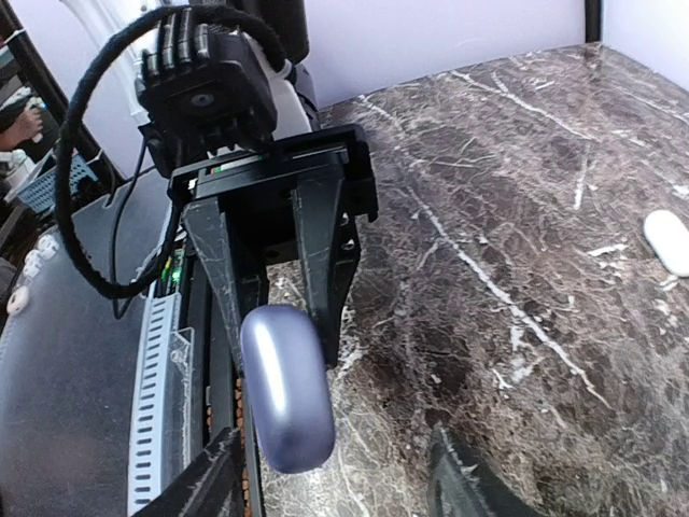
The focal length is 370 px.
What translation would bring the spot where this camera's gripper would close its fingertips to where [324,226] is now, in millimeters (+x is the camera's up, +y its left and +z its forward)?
(65, 4, 52)

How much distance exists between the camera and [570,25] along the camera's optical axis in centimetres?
54.0

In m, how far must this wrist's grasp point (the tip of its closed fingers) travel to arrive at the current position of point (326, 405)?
0.021

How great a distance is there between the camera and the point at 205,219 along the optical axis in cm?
15.2

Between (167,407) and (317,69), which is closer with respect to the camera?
(167,407)

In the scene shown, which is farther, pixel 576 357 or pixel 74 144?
pixel 576 357

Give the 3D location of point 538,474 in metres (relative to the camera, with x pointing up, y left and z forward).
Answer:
(-0.132, -0.126, 0.176)

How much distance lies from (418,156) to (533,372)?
27.3cm

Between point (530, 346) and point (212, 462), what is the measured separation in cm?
23.2

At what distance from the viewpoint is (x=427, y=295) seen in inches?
11.27

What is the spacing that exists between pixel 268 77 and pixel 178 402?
0.268 metres

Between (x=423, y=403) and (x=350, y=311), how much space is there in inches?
3.87

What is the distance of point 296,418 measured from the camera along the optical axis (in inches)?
4.27

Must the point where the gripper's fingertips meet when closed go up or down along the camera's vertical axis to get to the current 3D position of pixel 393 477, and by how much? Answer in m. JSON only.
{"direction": "down", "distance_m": 0.087}

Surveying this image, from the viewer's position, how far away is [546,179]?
32.7 cm

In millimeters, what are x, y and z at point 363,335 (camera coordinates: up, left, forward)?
(-59, -22, 280)

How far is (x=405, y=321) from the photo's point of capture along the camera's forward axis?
277mm

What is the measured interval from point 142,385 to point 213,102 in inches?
11.73

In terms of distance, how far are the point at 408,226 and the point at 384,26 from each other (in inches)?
15.54

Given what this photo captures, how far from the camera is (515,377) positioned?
22.2 centimetres

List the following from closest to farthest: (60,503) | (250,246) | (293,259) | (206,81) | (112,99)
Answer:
1. (206,81)
2. (250,246)
3. (293,259)
4. (60,503)
5. (112,99)

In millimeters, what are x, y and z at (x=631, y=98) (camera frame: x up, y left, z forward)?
(230, -425, 374)

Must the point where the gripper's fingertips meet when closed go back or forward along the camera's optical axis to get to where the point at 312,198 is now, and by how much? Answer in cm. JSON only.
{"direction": "forward", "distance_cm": 5.5}

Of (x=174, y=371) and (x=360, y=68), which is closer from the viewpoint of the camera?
(x=174, y=371)

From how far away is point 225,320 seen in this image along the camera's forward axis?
0.144 m

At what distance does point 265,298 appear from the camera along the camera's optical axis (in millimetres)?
190

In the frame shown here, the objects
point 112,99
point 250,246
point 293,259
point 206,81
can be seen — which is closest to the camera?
point 206,81
